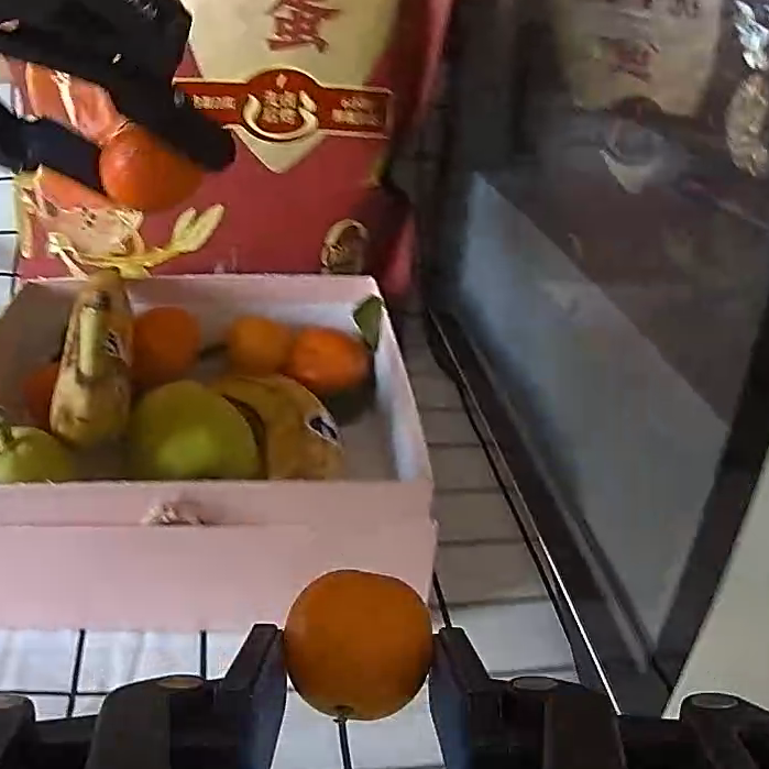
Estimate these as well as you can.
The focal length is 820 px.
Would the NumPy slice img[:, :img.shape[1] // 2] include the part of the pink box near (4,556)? yes
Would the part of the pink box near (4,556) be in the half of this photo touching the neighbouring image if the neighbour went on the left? yes
